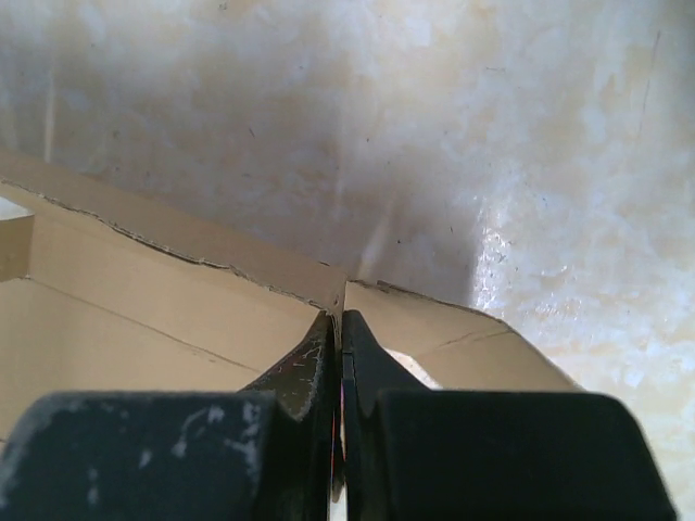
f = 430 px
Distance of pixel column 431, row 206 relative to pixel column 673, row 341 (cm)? 20.2
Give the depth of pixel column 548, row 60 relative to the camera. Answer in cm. 26.9
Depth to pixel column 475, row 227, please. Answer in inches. 11.9
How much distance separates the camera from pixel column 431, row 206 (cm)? 30.2
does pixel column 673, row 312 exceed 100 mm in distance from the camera yep
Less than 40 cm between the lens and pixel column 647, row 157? yep
